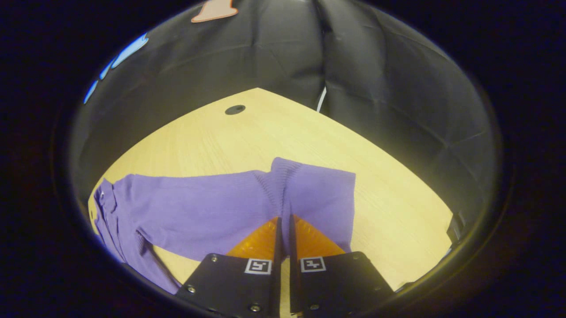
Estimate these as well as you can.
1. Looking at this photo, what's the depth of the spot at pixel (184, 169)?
210mm.
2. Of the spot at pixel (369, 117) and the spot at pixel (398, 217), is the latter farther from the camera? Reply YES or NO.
NO.
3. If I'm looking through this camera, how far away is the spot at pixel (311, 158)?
210mm.
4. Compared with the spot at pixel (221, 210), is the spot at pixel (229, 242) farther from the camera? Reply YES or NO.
NO.
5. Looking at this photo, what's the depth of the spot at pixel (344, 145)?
226mm.
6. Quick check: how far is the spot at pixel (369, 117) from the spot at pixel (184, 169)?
552mm.
